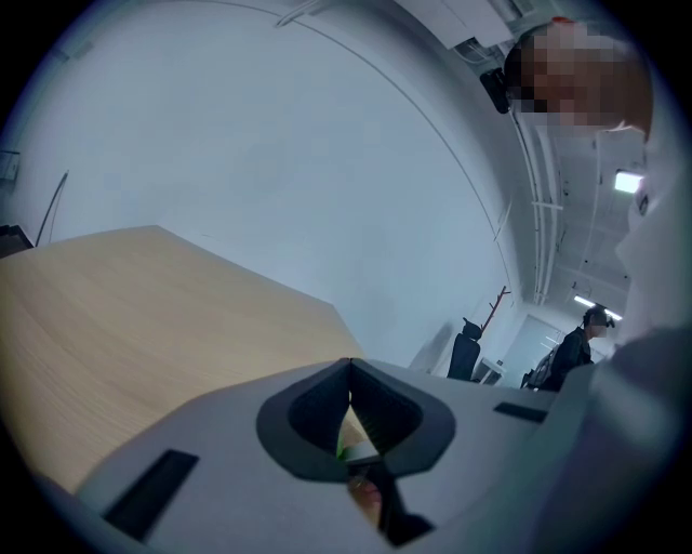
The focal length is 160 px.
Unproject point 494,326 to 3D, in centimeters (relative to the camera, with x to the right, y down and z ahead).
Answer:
(255.3, 85.5, 217.8)

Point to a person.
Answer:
[579,341]

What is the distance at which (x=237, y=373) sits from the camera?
0.226 meters

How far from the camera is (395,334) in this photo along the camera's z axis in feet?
3.921

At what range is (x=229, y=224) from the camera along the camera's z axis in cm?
60.3

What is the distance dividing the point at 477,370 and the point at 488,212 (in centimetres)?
341.4

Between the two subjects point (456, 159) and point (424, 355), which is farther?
point (424, 355)

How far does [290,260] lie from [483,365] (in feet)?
13.877

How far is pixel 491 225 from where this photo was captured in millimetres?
1294

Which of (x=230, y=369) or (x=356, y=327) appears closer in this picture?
(x=230, y=369)

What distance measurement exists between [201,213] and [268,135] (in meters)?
0.444

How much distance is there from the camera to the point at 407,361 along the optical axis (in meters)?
1.394

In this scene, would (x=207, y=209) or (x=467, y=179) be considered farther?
(x=467, y=179)

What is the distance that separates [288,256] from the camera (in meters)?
0.743

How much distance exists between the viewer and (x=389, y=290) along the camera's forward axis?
3.376ft

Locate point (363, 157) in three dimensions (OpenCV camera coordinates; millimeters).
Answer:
(87, -598, 709)

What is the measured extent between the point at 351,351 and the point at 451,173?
1292 mm

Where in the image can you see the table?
(142,292)

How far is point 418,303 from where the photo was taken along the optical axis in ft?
3.870
